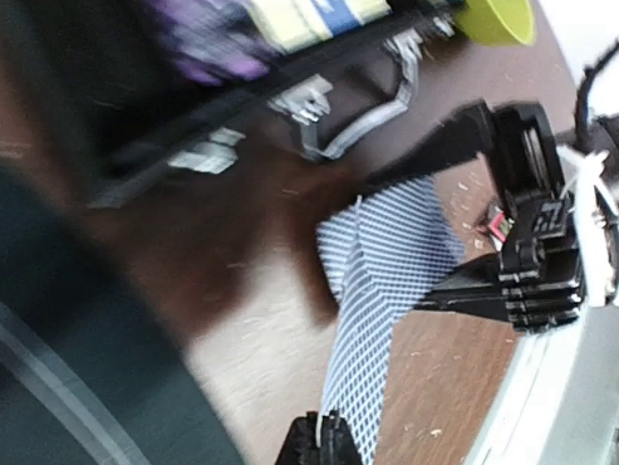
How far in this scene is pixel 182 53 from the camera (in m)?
0.147

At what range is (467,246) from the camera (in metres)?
0.296

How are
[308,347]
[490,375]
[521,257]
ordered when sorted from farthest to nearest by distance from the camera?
[490,375] → [308,347] → [521,257]

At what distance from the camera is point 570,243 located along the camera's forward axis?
0.111 metres

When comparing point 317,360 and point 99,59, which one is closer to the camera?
point 99,59

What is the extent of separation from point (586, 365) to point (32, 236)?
1.996 feet

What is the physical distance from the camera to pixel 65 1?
4.97 inches

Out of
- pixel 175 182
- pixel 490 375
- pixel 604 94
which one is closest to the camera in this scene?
pixel 175 182

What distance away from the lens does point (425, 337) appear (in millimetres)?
259

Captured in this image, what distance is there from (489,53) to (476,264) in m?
0.236

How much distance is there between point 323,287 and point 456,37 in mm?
253

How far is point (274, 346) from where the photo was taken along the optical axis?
193 millimetres

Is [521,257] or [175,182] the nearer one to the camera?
[521,257]

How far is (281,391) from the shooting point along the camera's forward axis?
0.632ft

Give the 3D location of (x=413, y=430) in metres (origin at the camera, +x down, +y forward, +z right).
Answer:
(0.128, 0.247, 0.067)

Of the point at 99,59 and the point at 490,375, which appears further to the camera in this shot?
the point at 490,375

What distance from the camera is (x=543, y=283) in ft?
0.364

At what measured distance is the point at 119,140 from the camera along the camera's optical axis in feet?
0.468

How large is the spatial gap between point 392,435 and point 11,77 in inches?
10.62

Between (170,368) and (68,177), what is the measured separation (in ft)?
0.280

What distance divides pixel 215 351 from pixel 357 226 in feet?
0.293

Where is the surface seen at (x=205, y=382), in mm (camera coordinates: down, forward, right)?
(64, 170, -45)

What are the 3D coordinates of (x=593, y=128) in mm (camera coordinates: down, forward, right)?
(-52, 179, 146)
